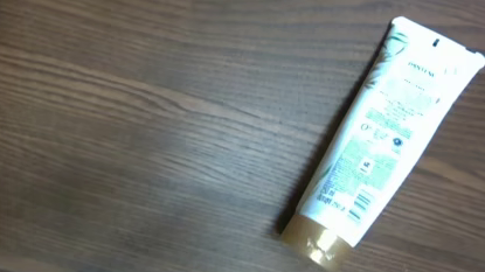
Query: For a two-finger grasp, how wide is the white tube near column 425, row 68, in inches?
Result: 2.3 inches
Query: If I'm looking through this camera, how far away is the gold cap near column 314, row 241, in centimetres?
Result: 26.9 centimetres
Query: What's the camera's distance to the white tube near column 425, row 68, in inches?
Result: 11.3 inches
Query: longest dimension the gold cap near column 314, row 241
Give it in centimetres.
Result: 4.5 centimetres
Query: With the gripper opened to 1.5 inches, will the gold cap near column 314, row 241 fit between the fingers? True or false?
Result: true
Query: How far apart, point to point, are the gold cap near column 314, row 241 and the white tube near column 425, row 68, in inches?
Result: 6.2 inches
